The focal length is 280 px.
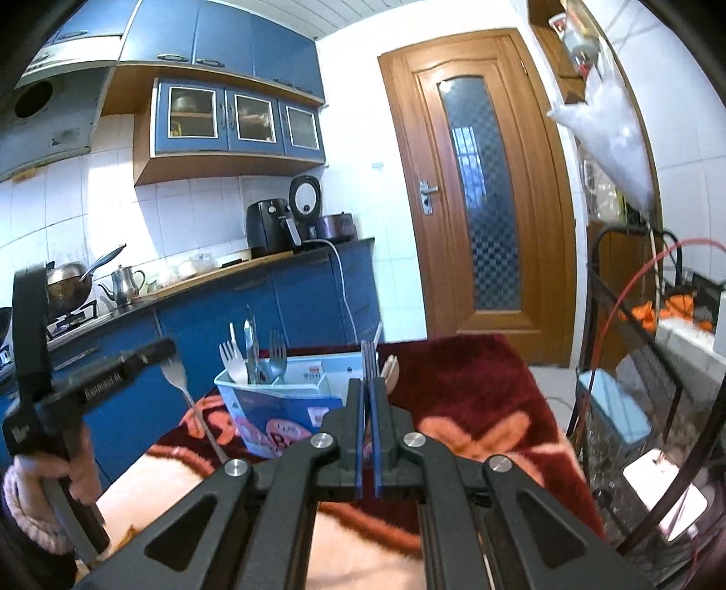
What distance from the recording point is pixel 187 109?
29.52 inches

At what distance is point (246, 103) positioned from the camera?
0.989 metres

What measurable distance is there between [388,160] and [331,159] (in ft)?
1.263

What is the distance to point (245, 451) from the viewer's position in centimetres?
31.7

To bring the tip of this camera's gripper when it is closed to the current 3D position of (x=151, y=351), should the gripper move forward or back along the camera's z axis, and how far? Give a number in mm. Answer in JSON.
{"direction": "forward", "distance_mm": 50}

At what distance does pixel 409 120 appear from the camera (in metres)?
1.215

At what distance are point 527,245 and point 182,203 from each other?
1.720 m

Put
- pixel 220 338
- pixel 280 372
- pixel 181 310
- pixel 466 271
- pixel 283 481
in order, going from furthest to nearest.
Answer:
pixel 466 271, pixel 220 338, pixel 181 310, pixel 280 372, pixel 283 481

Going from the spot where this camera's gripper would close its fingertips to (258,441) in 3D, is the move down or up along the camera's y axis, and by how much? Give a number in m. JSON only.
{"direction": "down", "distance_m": 0.115}

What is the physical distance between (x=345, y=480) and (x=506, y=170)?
145.9cm

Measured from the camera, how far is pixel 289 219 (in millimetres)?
1225

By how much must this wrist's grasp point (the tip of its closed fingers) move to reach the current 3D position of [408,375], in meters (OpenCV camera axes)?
(0.072, 0.063, 0.321)

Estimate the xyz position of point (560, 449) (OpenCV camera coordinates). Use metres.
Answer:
(0.215, 0.147, 0.222)

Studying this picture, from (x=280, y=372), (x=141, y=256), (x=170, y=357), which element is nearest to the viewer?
(x=170, y=357)

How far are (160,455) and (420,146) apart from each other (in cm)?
157.3

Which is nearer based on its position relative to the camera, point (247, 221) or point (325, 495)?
point (325, 495)

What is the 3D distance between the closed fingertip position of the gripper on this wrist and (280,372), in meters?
0.224

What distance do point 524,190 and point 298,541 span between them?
4.818ft

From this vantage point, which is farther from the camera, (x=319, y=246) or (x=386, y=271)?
(x=386, y=271)

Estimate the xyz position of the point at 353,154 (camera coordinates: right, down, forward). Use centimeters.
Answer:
(-6.1, -95.2, 146.2)

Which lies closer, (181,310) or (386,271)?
(181,310)

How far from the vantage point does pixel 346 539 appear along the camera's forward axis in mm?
184

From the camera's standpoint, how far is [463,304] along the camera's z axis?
1.443 m

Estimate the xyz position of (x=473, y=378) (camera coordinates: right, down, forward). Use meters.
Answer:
(0.166, 0.097, 0.393)

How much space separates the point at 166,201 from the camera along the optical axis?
3.278 feet

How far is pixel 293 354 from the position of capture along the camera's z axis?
602 millimetres
